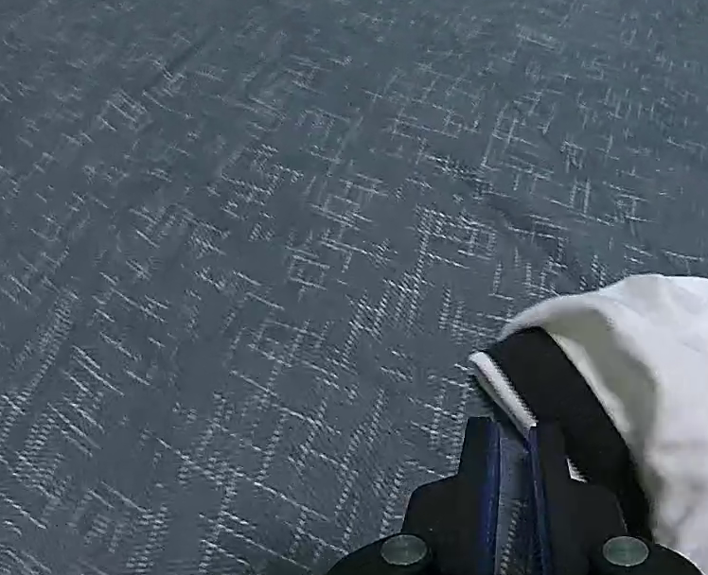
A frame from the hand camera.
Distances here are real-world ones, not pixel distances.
* **point-to-point distance pixel (238, 146)–pixel (163, 177):** 0.030 m
* **camera depth of pixel (656, 269):** 0.172 m
* **closest between pixel (238, 146) and pixel (38, 522):** pixel (38, 522)
* **lens-to-pixel (241, 437) distance:** 0.142 m
* **pixel (545, 279) camera distance:** 0.171 m
* **pixel (241, 437) distance from pixel (545, 279):** 0.100 m
* **depth reading for pixel (207, 8):** 0.270 m
* **pixel (656, 269) ↔ pixel (38, 522) distance:** 0.200 m
